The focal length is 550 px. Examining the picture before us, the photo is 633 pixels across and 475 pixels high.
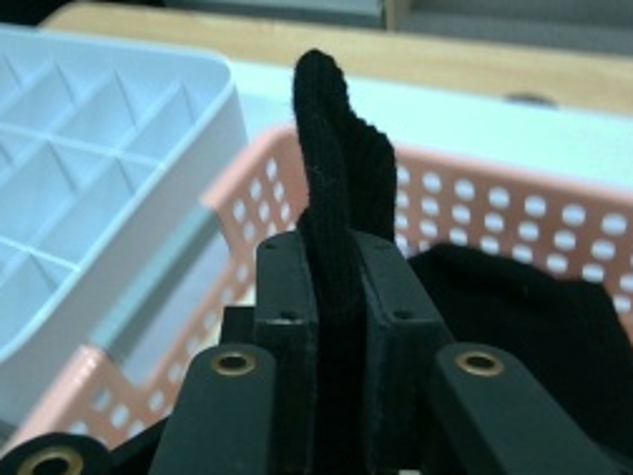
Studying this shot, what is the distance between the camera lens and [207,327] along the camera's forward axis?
257mm

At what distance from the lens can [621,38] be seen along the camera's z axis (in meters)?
1.403

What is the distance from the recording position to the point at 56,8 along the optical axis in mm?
1331

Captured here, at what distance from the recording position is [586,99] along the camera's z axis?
0.411m

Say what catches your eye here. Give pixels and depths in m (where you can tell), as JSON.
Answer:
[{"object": "black cloth", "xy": [327, 154]}, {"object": "basket", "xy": [546, 234], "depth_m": 0.247}]

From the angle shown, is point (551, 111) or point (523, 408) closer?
point (523, 408)

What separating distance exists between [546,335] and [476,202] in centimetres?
6.4

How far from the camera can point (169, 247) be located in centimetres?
23.2

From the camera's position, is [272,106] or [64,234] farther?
[272,106]

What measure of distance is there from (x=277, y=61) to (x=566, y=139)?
0.845 ft

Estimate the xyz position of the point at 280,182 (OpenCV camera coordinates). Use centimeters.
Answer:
(-2.0, -2.9, 28.4)

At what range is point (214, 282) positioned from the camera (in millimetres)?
258

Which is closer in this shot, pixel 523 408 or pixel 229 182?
pixel 523 408

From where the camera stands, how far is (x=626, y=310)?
0.256 m

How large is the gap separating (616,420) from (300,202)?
17.6cm

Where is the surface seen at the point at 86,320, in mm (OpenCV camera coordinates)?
(-108, 39, 248)

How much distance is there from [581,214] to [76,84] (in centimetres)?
36.1

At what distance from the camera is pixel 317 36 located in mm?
517
